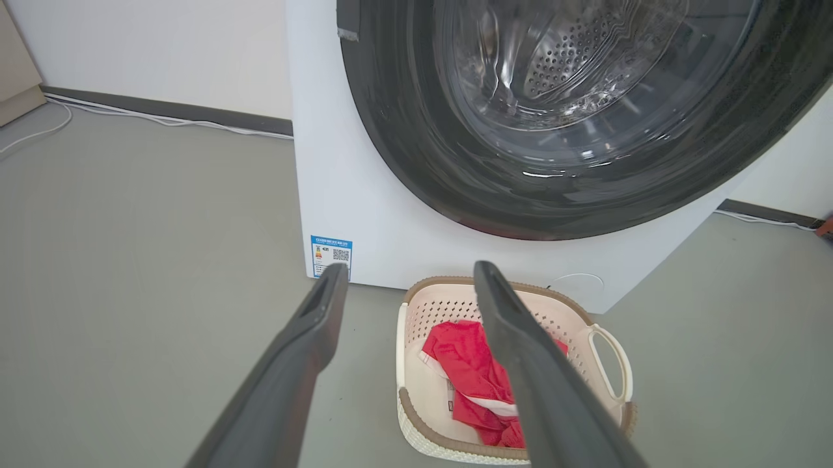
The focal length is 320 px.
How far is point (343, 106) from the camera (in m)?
0.407
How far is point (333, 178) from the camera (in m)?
0.481
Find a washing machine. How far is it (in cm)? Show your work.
Location: (530, 134)
Edges: (295, 156), (759, 156)
Size in pixels = 759 − 295 = 464 px
Real size ≈ 60.7 cm
Depth = focal length × real size ÷ size in pixels = 320 × 60.7 ÷ 464 = 41.9 cm
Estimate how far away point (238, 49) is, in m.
0.961
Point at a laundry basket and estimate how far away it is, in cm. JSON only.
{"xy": [440, 299], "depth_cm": 54.0}
